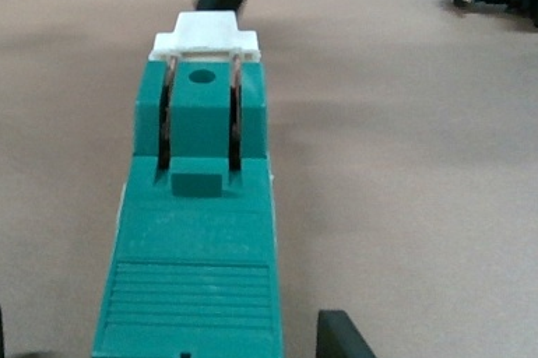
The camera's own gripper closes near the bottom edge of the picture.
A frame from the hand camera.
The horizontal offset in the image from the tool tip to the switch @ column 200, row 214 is 11 millimeters right.
